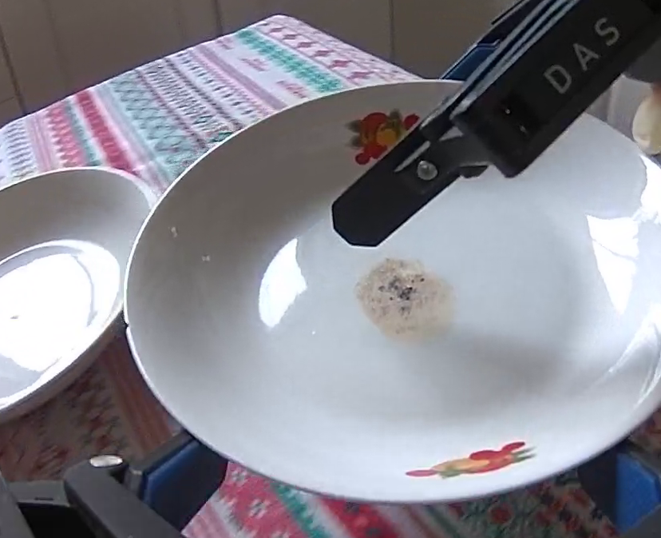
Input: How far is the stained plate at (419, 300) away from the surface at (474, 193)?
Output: Around 58 millimeters.
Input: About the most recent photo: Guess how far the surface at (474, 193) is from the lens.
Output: Around 221 millimeters.
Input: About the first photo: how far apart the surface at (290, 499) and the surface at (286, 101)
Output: Around 295 millimeters.
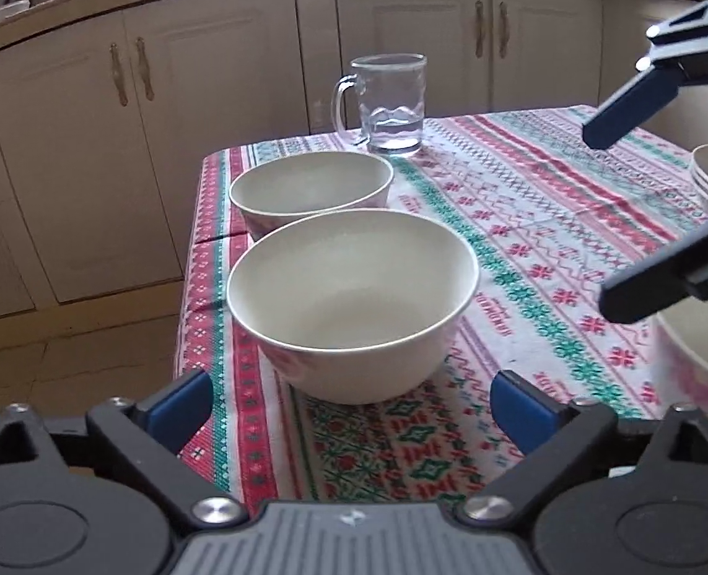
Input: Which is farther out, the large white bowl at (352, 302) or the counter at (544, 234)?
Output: The counter.
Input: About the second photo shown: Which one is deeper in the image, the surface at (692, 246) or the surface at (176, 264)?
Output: The surface at (176, 264).
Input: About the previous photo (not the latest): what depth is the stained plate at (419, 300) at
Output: Around 187 millimeters.
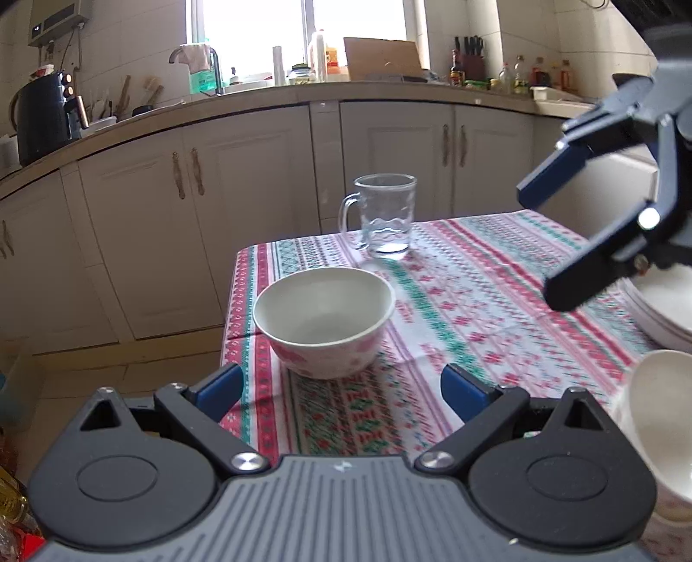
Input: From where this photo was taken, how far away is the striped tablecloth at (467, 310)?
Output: Around 302 millimeters.
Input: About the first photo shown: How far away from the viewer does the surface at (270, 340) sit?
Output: Around 181 millimeters.
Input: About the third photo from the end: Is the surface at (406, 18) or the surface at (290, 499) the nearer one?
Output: The surface at (290, 499).
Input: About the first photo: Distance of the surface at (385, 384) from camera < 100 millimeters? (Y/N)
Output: N.
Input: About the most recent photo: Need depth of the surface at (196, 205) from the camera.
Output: Around 855 millimeters.
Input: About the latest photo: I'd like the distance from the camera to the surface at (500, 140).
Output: Around 951 millimeters.
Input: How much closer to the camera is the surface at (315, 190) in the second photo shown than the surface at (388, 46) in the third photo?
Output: 783 millimeters.
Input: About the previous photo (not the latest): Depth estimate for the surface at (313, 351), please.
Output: Around 157 millimeters.
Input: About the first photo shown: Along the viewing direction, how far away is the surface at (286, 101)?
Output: Around 414 millimeters.
